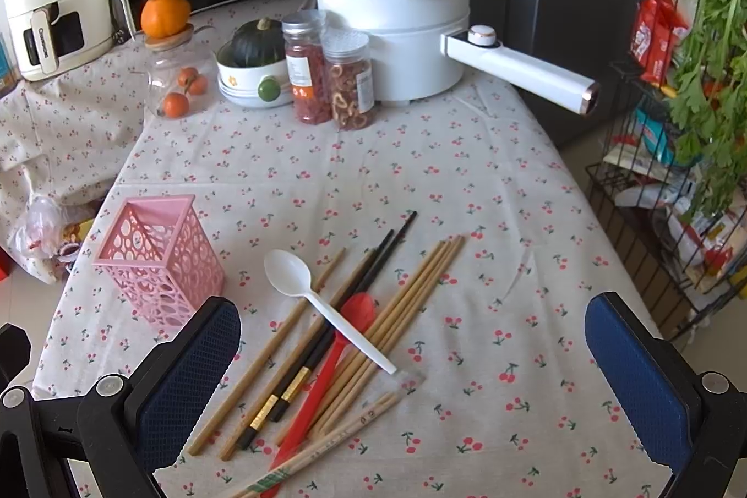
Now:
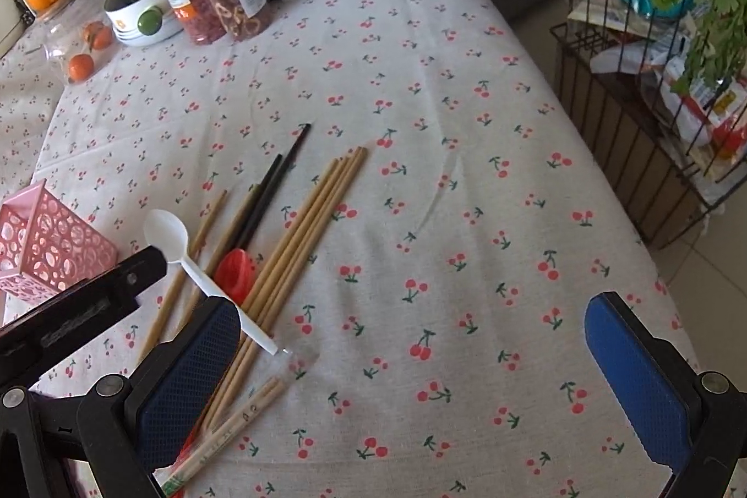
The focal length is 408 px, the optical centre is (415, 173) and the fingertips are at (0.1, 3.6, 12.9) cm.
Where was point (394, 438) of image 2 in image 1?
[487, 437]
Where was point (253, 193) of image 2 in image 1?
[369, 255]
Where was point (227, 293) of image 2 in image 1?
[353, 325]
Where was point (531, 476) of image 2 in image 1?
[584, 465]
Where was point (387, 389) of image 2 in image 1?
[481, 403]
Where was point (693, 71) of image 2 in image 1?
[696, 207]
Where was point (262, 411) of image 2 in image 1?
[376, 418]
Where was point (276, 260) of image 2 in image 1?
[393, 307]
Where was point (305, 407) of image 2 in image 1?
[413, 415]
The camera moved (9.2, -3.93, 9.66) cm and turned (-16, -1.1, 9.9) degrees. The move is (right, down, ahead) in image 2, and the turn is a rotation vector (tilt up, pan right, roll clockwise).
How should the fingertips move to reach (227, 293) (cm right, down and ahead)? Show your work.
Same point in image 1: (353, 325)
Lens distortion: too large to triangulate
Estimated depth ~ 24.0 cm
Right of the camera ~ -12.4 cm
Down from the camera ~ 7.9 cm
Offset = (right, down, depth) - fingertips = (-12.4, 7.9, 24.0) - (0.1, 3.6, 12.9) = (-12.5, 4.3, 11.1) cm
Would closing now pinch that exact spot? no
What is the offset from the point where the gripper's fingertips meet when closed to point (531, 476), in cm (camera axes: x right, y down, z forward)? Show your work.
Same point in image 1: (584, 465)
Lens distortion: large, but it has little effect on this depth
With the camera's turn undone = (584, 465) rotated by (16, 1.1, -9.9) degrees = (604, 292)
Shift in y = 292 - 476 = -184 px
Pixels from centre = 292 - 173 = 119 px
Depth = (focal length * move down - pixels from centre * move ahead) / shift = (408 * (-3.93) - 119 * 9.66) / (-184) = (-1603.44 - 1149.54) / (-184) = -2752.98 / (-184) = 15.0 cm
Right of the camera ~ 5.6 cm
Down from the camera ~ 14.7 cm
Offset = (right, down, depth) - fingertips = (5.6, 14.7, 15.0) - (0.1, 3.6, 12.9) = (5.5, 11.1, 2.1) cm
Would closing now pinch that exact spot? no
